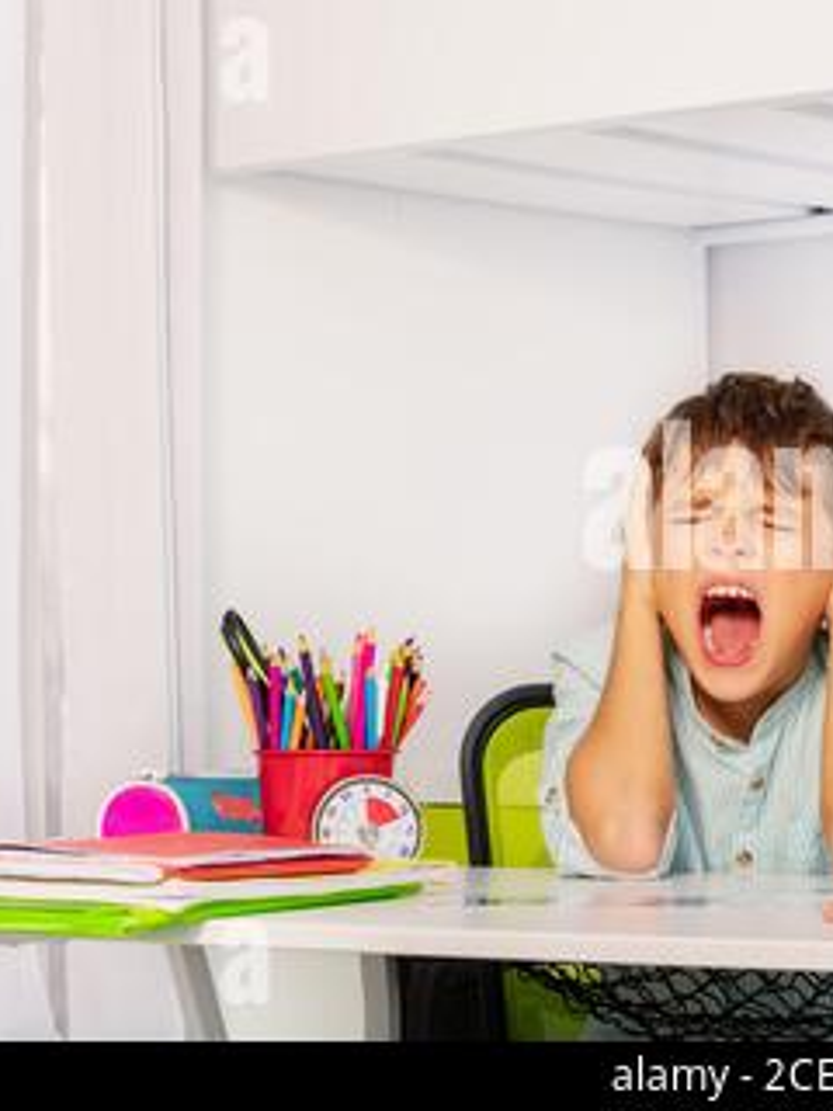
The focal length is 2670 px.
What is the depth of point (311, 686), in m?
1.857
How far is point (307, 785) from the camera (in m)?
1.820
